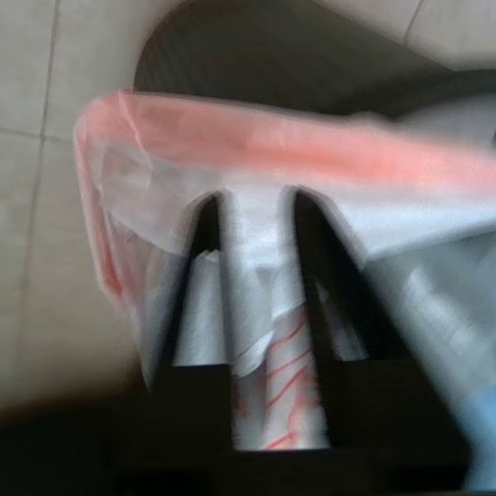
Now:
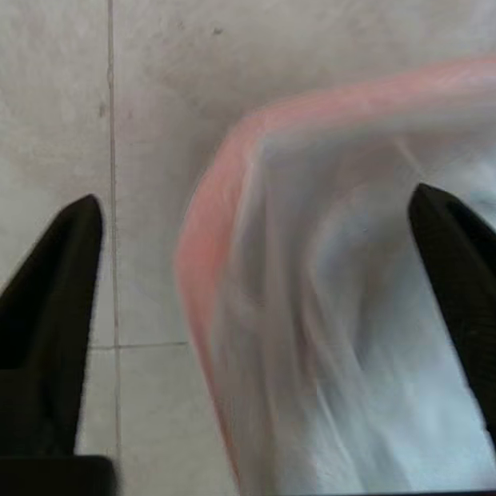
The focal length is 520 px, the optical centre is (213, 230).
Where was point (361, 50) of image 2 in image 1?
out of view
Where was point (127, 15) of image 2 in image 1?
out of view
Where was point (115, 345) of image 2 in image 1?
[41, 135]
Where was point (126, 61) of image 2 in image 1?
out of view
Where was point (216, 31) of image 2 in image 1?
out of view
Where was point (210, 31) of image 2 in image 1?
out of view
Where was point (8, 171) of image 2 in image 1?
out of view
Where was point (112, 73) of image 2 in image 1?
out of view
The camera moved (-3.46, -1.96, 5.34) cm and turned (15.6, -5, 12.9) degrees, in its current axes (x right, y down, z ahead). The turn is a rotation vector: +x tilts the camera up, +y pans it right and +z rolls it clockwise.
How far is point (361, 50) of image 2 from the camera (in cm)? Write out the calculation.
Match in image 1: out of view, so can't triangulate
Depth by eye ≈ 40.0 cm
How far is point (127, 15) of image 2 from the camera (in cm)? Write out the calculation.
Match in image 1: out of view, so can't triangulate
Depth by eye ≈ 37.1 cm
